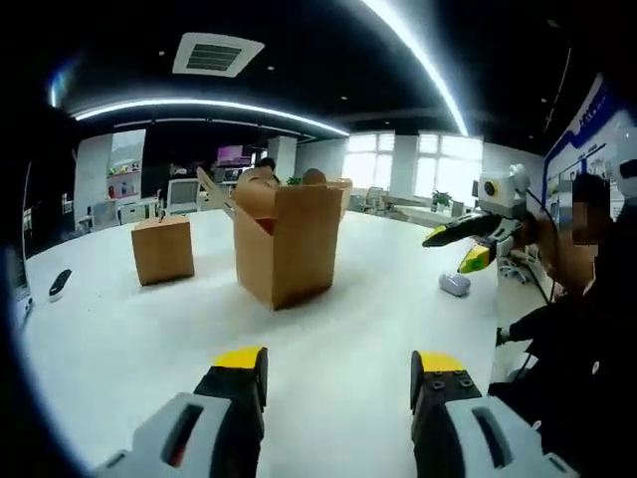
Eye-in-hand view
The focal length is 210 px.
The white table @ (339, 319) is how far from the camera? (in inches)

8.4 inches.

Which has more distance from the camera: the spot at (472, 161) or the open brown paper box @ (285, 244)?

The spot at (472, 161).

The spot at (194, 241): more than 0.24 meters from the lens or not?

Yes.

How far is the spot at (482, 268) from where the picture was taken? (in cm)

21.0 centimeters.

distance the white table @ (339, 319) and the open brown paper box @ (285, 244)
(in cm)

9.5 centimeters.

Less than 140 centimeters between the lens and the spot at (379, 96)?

No.

